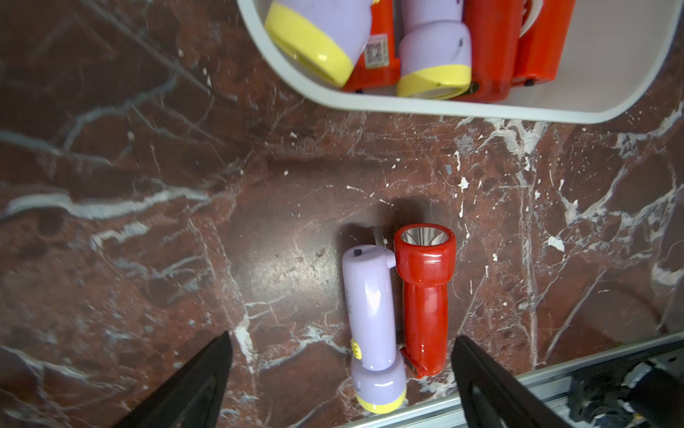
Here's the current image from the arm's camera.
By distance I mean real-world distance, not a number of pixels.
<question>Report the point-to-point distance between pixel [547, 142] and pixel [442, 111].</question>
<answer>approx. 16.9 centimetres</answer>
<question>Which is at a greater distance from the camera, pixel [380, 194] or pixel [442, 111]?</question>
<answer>pixel [380, 194]</answer>
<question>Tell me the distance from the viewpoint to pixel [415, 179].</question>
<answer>approx. 19.9 centimetres</answer>
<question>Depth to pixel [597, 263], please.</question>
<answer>approx. 26.6 centimetres</answer>
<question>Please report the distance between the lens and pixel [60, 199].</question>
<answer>approx. 15.2 centimetres</answer>
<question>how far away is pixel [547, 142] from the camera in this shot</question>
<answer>approx. 21.8 centimetres</answer>
